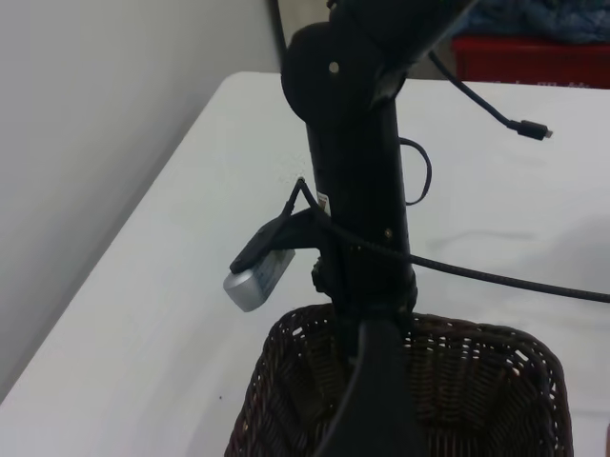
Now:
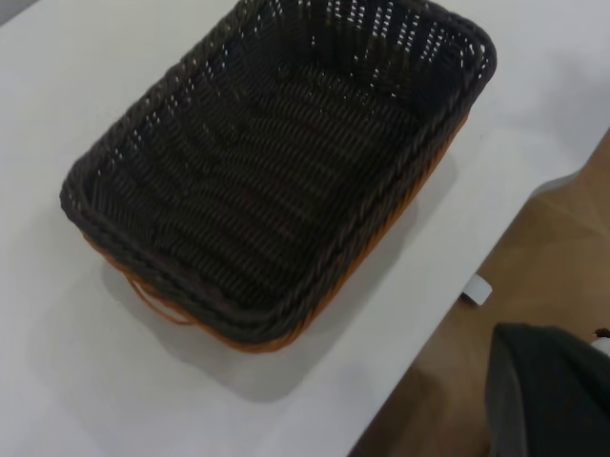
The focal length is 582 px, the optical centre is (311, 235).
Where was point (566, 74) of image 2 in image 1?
[581, 266]
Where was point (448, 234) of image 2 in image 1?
out of view
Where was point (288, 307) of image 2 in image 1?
out of view
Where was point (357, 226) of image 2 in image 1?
out of view
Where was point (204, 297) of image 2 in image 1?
out of view
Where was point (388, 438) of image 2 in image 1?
out of view
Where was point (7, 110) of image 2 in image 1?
out of view
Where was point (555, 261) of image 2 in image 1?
out of view
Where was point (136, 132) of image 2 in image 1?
out of view
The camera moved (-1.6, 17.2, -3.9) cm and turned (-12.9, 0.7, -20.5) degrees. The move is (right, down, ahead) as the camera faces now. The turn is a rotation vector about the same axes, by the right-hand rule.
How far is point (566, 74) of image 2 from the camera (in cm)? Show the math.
In image 1: (581, 266)
Lens distortion: small
Without the rotation = (581, 266) rotated by (12.9, -0.7, 20.5) degrees = (567, 228)
Disparity in y = 228 - 74 = 154 px
Pixels from centre = 228 - 235 = -7 px
Depth = (focal length * move down - pixels from centre * move ahead) / disparity = (582 * 17.2 - (-7) * (-3.9)) / 154 = (10010.4 - 27.3) / 154 = 9983.1 / 154 = 64.8 cm
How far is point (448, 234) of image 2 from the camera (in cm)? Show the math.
In image 1: out of view, so can't triangulate
Depth: about 54.8 cm
